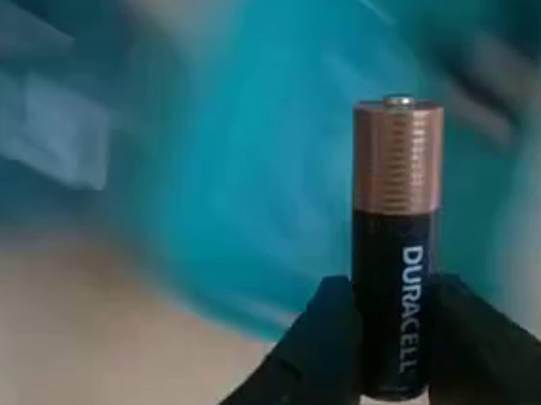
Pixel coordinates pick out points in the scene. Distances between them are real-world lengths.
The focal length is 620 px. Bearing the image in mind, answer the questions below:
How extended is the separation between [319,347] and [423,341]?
0.022 m

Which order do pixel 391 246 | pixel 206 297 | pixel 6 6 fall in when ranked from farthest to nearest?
pixel 6 6 > pixel 206 297 > pixel 391 246

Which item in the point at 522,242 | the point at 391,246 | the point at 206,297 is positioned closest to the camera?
the point at 391,246

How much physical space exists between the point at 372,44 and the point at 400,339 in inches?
5.89

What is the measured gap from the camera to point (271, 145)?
0.729ft

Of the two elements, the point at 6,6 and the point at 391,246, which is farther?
the point at 6,6

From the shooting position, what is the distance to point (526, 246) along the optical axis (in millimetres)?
194

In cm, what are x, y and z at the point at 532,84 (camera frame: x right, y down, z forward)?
(8.9, -4.0, 20.2)

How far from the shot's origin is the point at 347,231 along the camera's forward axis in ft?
0.690

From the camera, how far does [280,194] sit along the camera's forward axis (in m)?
0.219

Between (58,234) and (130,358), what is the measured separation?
0.179ft

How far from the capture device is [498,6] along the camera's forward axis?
0.682ft

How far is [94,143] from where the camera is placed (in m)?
0.238

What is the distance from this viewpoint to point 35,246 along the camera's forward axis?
0.242 meters

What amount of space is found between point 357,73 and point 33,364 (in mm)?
158

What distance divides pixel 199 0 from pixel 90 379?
0.479 feet

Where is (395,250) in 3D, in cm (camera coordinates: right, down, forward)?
(1.8, 0.7, 8.9)

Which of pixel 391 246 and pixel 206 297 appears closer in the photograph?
pixel 391 246

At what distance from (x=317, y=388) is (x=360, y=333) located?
0.063ft

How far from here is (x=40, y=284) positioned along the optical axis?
0.239m

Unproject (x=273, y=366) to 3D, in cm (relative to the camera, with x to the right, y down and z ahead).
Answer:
(0.1, 1.9, 7.2)

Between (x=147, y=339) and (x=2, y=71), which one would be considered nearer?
(x=147, y=339)

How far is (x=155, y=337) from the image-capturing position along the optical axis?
0.223 metres
